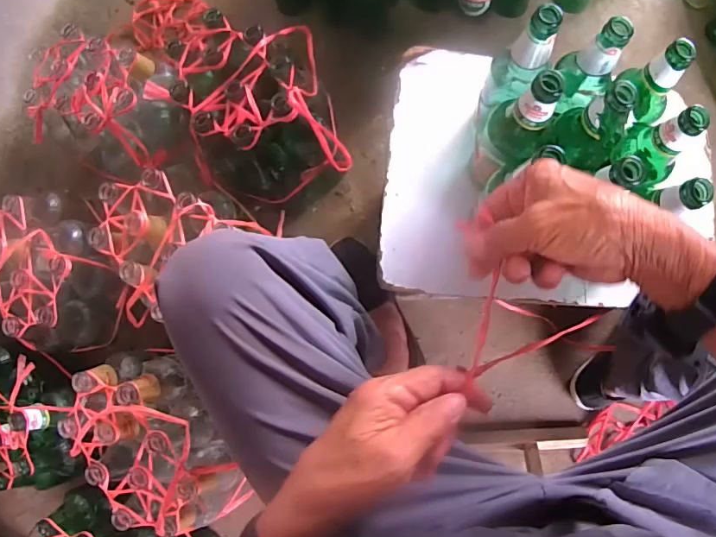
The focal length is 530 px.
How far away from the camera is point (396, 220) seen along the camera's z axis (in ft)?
2.165

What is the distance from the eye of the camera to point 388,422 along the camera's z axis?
31.1cm

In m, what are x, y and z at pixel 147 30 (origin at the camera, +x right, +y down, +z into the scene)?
(-0.442, -0.458, 0.933)

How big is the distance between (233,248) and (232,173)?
0.348 meters

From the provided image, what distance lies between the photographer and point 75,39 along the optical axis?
26.85 inches

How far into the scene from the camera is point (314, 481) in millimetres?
301

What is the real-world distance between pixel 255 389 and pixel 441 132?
1.403 ft

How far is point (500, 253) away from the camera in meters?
0.342

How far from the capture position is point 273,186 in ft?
2.426

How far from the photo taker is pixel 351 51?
3.248 feet

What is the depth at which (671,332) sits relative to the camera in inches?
12.28

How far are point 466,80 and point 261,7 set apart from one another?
1.748ft

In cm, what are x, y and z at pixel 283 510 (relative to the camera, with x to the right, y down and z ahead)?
(-5.1, 14.9, 30.6)

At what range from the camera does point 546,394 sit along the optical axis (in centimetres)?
81.2

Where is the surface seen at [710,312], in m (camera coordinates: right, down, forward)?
(0.216, 0.031, 0.278)

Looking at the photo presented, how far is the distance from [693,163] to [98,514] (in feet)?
3.280
